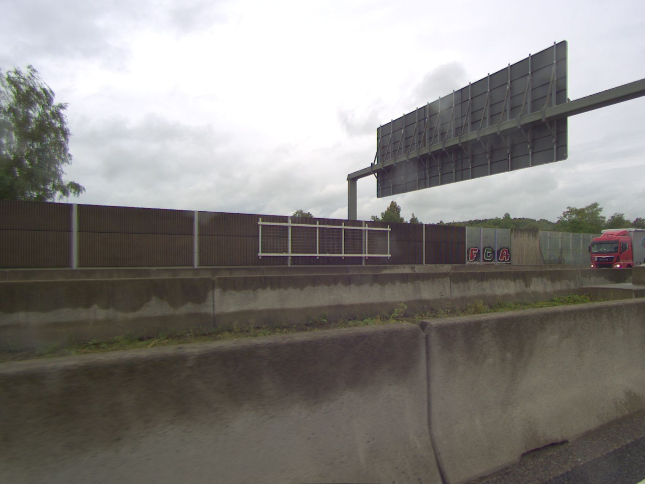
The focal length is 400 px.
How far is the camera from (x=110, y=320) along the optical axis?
21.7 ft

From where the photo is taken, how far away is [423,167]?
2430 cm

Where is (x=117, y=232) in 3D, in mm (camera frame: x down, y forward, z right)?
(-498, 22298, -11141)

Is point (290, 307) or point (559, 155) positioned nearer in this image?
point (290, 307)

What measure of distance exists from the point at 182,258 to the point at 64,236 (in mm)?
5809

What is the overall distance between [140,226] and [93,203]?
2.48m

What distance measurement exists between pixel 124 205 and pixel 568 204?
6044 cm

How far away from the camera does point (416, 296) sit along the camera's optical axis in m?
9.64

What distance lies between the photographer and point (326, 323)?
7942 mm

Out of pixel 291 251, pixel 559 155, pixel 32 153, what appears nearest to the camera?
pixel 559 155

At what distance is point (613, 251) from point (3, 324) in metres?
40.1

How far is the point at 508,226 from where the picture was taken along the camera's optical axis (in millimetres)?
37186

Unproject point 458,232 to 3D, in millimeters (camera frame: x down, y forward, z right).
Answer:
(-847, 34167, 11932)

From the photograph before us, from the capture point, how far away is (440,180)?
2278 cm

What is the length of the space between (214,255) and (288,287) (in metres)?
17.6

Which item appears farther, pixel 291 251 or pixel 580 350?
pixel 291 251

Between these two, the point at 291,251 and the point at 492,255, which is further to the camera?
the point at 492,255

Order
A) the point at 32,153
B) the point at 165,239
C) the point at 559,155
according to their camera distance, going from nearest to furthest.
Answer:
the point at 559,155, the point at 165,239, the point at 32,153

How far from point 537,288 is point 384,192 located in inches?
656

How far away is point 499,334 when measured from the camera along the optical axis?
2955mm

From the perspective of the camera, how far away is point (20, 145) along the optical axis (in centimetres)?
3362

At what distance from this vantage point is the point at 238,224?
998 inches

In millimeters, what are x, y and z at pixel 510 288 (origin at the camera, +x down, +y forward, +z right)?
(1321, 11343, 5501)
